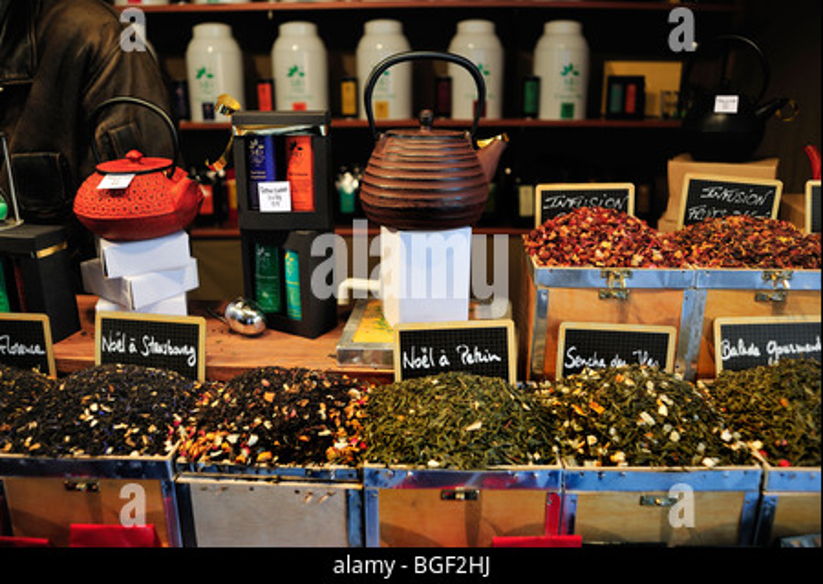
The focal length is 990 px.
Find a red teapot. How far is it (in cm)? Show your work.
Location: (138, 191)
Edge pixels: (123, 240), (158, 107)
Apparent size = √((158 - 123)² + (240 - 107)²) = 138 px
True size ≈ 19.2 cm
Distance = focal length · true size / apparent size = 990 · 19.2 / 138 = 137.7 cm
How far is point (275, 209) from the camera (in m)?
1.47
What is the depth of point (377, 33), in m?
2.34
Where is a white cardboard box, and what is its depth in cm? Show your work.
Location: (139, 284)
Edge pixels: (83, 284), (198, 282)
Apparent size = √((198 - 83)² + (284 - 282)²) = 115 px
True size ≈ 16.7 cm
Distance = focal length · true size / apparent size = 990 · 16.7 / 115 = 143.8 cm
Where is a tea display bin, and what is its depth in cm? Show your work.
Location: (459, 506)
Edge pixels: (364, 509), (558, 500)
Apparent size = √((558 - 364)² + (509 - 500)²) = 194 px
True size ≈ 22.9 cm
Distance = focal length · true size / apparent size = 990 · 22.9 / 194 = 116.9 cm
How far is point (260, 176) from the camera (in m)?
1.46
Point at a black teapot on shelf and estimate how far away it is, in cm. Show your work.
Location: (726, 107)
Edge pixels: (723, 162), (732, 35)
Apparent size = √((732 - 723)² + (162 - 35)²) = 127 px
True size ≈ 23.1 cm
Distance = focal length · true size / apparent size = 990 · 23.1 / 127 = 180.1 cm
